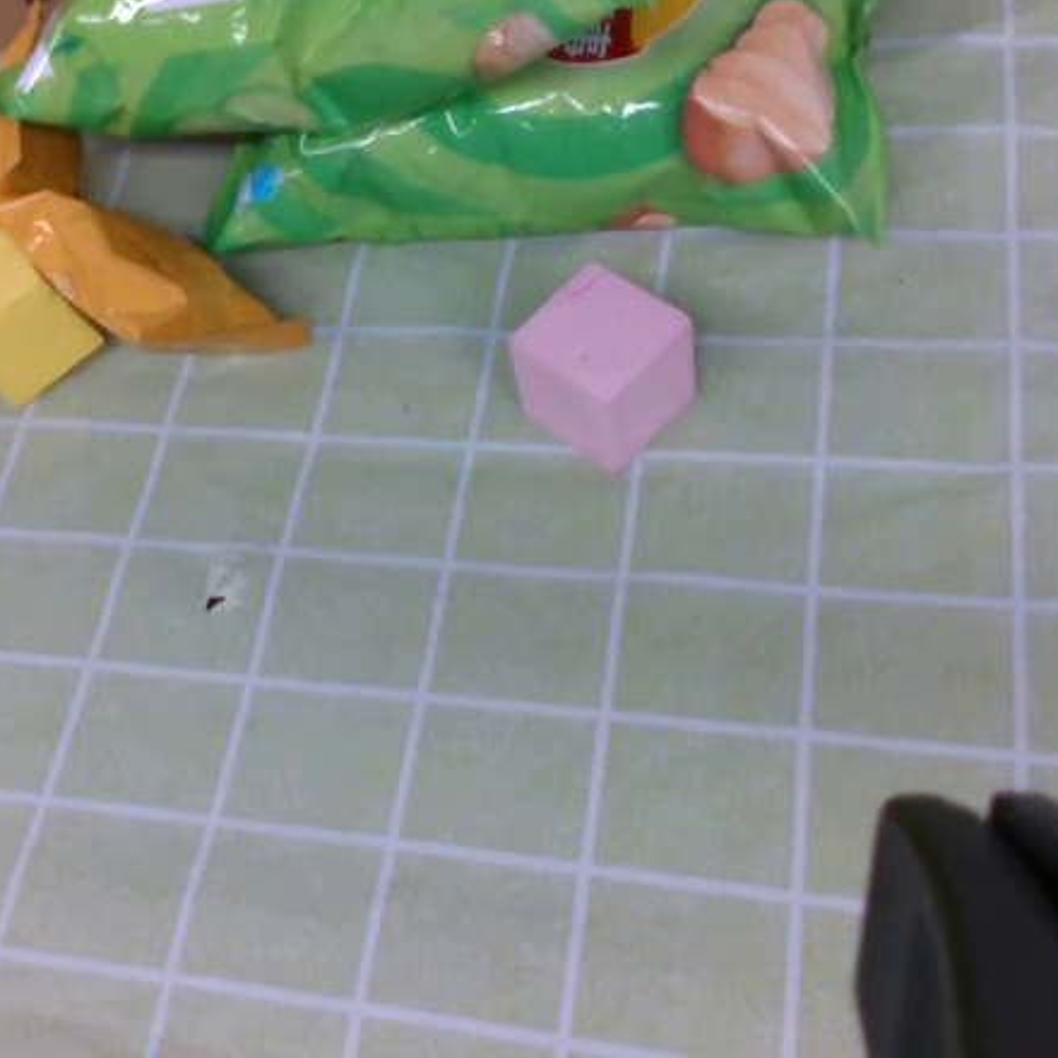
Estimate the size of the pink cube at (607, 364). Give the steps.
Actual size ~ 4.8 cm
Opposite edges: (545, 302), (668, 425)
Size in pixels = sqrt((668 - 545)**2 + (425 - 302)**2) = 174 px
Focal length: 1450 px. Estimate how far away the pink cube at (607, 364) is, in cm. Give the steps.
Depth = focal length * actual size / size in pixels = 1450 * 4.8 / 174 = 40.0 cm
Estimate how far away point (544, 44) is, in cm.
36.2
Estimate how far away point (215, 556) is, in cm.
41.4
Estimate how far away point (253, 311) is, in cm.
43.0
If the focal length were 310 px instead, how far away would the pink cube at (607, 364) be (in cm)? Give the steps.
Depth = focal length * actual size / size in pixels = 310 * 4.8 / 174 = 8.6 cm
